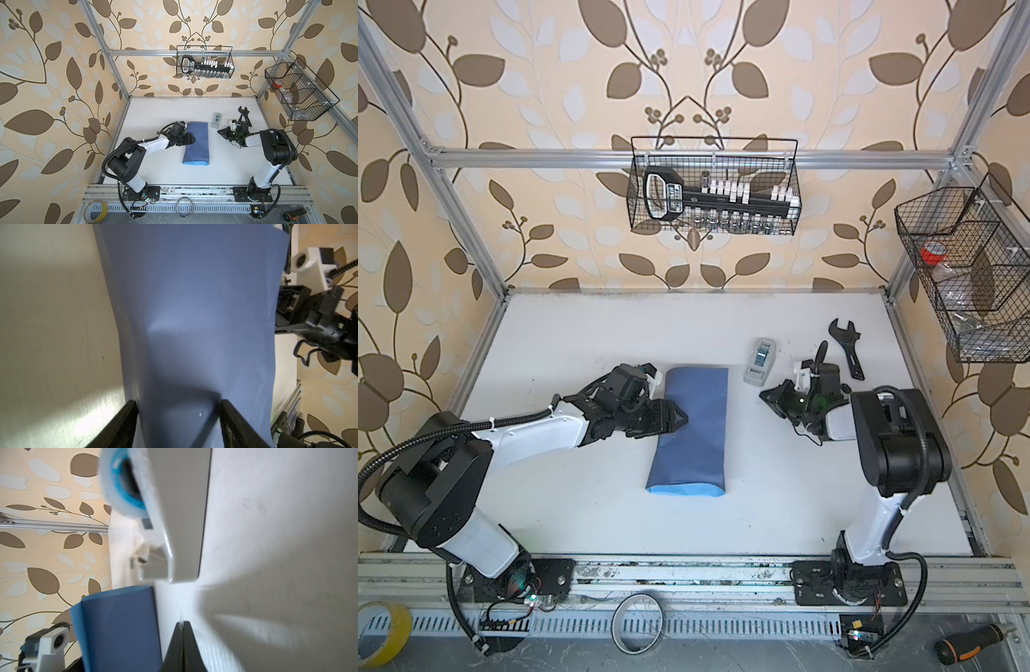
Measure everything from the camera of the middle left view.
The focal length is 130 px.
(1) what in-plane offset gets the end effector aligned with the paper near 193,301 in the wrist cam view
[cm] Reply in plain English.
Solution: Just 0.9 cm to the right and 7.3 cm up.
